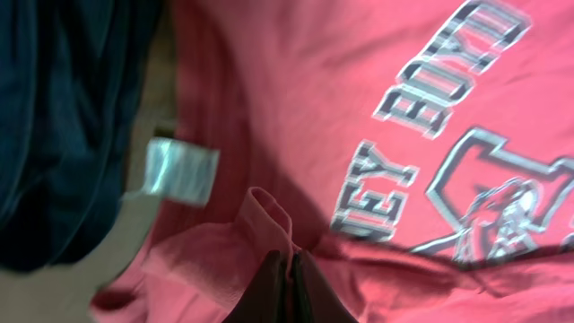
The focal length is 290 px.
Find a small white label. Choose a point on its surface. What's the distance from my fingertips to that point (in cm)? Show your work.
Where the fingertips would meet: pixel (285, 265), depth ≈ 9.5 cm
Small white label: pixel (180, 162), depth ≈ 15.8 cm
Ahead = object depth − fingertip depth = 15.8 − 9.5 = 6.3 cm
Right of the fingertips ≈ -5.8 cm
Down from the fingertips ≈ -3.3 cm
Total distance = √(ahead² + right² + down²) = √(6.3² + (-5.8)² + (-3.3)²) = 9.2 cm
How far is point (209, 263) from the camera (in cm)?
16.1
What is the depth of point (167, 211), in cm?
16.8
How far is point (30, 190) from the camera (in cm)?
12.3
